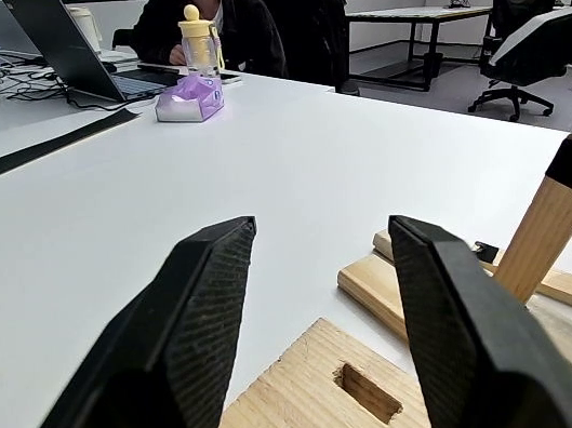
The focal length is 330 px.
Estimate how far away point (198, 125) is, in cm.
61.0
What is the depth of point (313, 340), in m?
0.201
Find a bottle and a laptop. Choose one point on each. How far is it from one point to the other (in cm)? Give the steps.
Bottle: pixel (199, 36), depth: about 77.0 cm
Laptop: pixel (81, 72), depth: about 77.4 cm
Difference across the image: about 29.2 cm
Depth difference = 77.4 - 77.0 = 0.4 cm
Total distance = sqrt(difference across the image^2 + depth difference^2) = sqrt(29.2^2 + 0.4^2) = 29.2 cm
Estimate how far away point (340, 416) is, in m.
0.165
